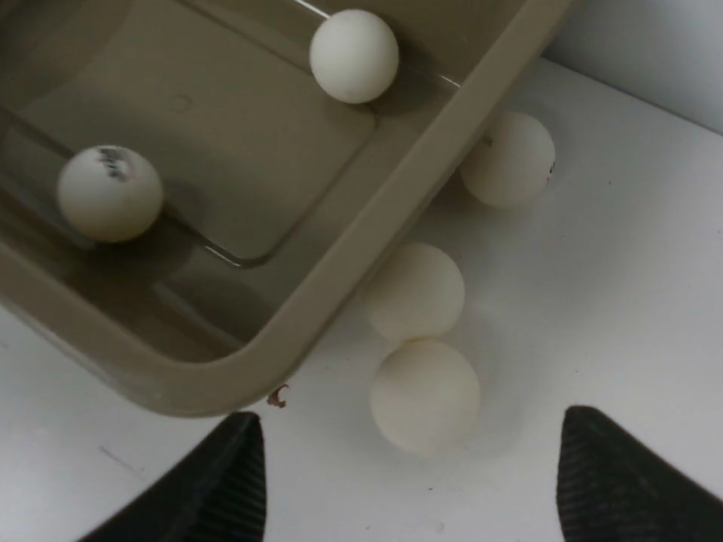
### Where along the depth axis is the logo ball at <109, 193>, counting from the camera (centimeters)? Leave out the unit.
28

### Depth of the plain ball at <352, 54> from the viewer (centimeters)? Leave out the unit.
31

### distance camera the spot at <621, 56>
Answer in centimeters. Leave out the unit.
32

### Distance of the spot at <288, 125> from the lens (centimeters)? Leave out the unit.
33

